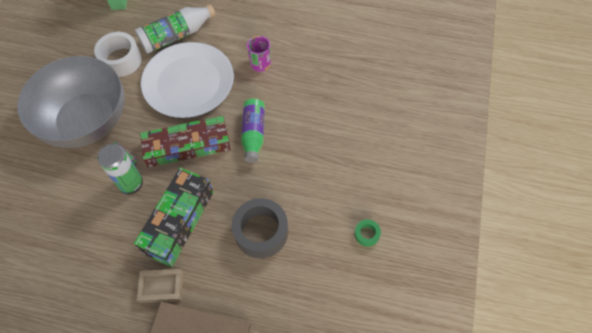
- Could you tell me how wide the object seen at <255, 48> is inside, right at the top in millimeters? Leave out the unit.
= 49
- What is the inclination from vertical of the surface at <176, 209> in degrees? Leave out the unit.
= 90
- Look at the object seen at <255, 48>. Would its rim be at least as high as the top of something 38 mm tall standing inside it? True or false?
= true
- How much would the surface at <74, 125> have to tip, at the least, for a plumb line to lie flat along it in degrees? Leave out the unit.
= 90
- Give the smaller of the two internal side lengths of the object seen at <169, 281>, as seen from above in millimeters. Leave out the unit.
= 40
